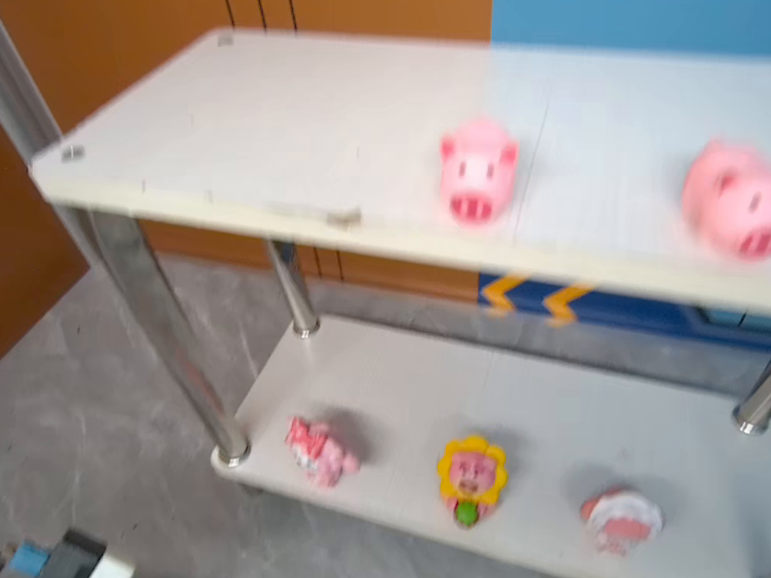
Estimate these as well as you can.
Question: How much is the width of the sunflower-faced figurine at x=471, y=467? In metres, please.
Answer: 0.054 metres

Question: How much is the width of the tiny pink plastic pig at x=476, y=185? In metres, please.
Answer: 0.030 metres

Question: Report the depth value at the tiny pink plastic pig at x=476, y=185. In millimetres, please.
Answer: 208 millimetres

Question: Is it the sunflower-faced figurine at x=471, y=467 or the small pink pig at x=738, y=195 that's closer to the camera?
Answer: The small pink pig

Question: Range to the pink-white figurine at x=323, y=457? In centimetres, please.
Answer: 42.2 centimetres

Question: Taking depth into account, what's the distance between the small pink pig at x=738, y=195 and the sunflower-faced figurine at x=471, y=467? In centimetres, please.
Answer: 27.2 centimetres

